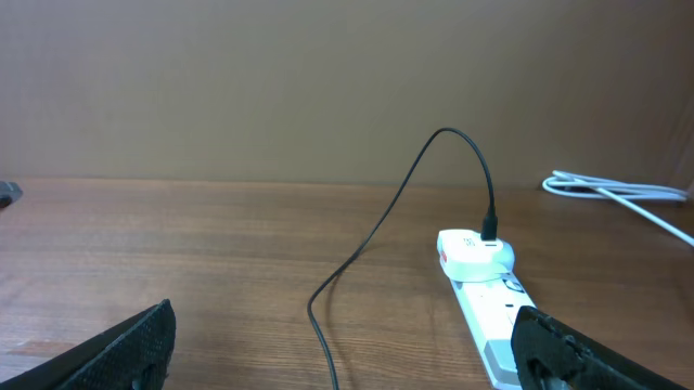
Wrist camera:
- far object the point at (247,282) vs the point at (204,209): The point at (204,209).
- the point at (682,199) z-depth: 56 cm.
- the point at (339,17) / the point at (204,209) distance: 36 cm.
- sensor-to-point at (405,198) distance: 58 cm.
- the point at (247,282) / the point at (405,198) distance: 30 cm.
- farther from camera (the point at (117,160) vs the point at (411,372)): The point at (117,160).
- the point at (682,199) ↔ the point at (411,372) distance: 58 cm.
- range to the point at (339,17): 52 cm.
